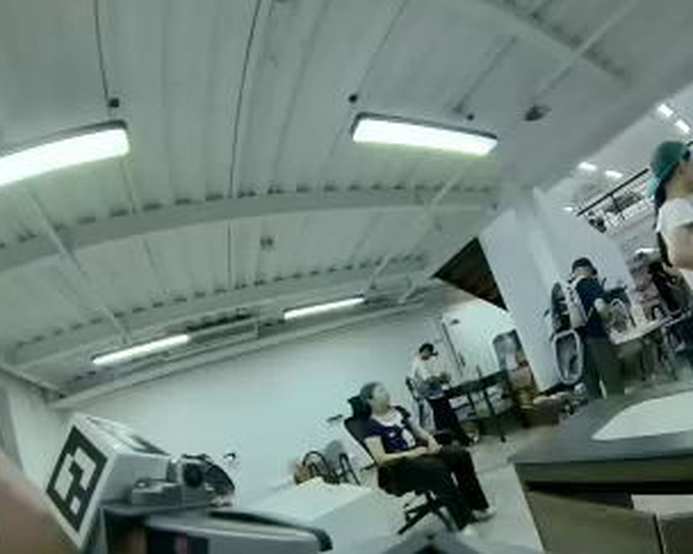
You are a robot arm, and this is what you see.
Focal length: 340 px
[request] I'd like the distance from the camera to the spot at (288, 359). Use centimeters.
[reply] 493.9 cm
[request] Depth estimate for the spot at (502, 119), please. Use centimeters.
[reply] 275.8 cm
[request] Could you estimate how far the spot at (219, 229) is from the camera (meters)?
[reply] 3.245 m
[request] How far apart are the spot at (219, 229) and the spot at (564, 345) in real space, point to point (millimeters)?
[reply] 3200 mm
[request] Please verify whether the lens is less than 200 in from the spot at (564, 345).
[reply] Yes
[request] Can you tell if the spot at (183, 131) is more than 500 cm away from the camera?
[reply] No
